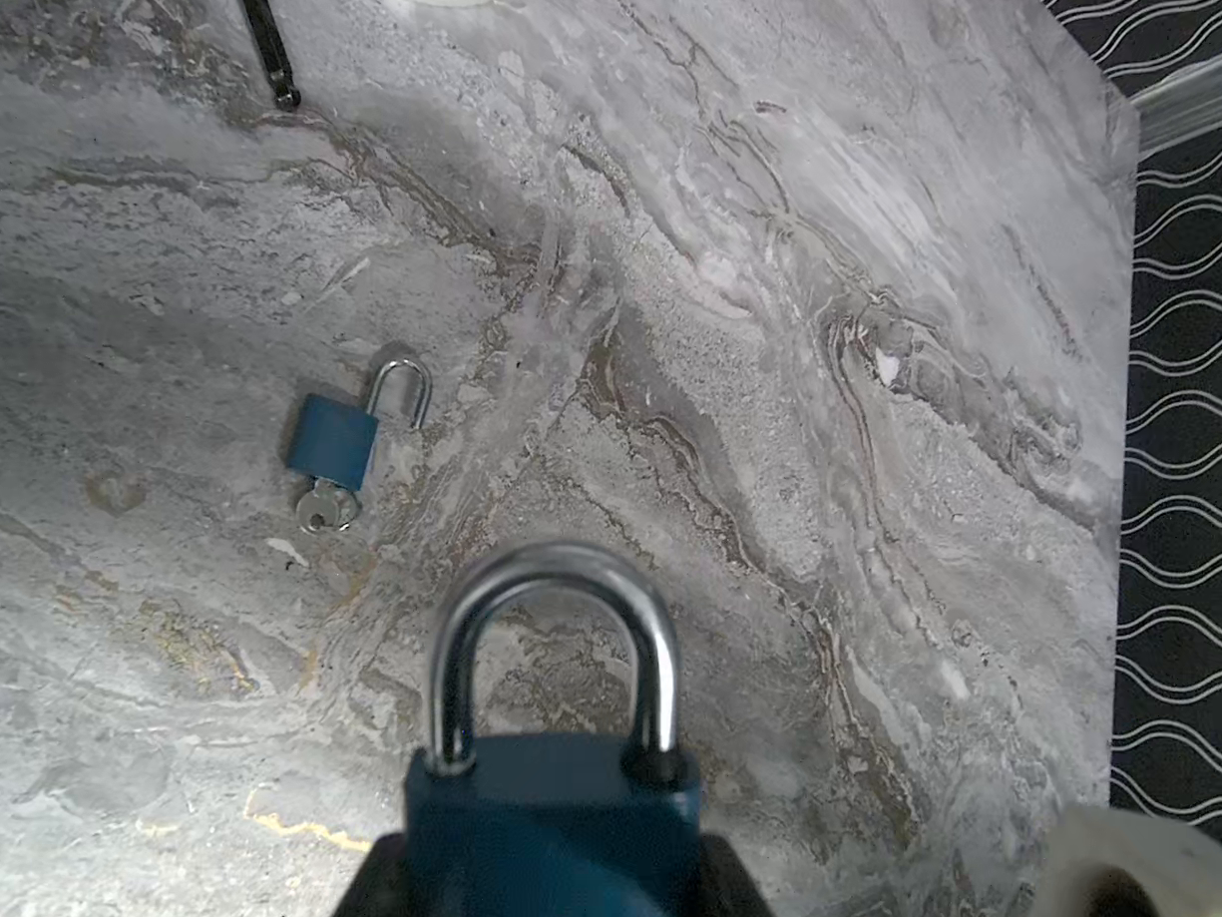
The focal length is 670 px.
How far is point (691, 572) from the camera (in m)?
0.30
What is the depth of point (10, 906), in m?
0.18
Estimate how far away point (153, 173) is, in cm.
20.6
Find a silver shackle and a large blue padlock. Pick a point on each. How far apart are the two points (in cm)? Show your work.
Silver shackle: pixel (543, 566), depth ≈ 8.2 cm
Large blue padlock: pixel (549, 823), depth ≈ 7.9 cm
Offset in the image plane ≈ 2.8 cm
Depth offset = 8.2 - 7.9 = 0.3 cm
Straight-line distance = √(offset in the image plane² + depth offset²) = √(2.8² + 0.3²) = 2.8 cm
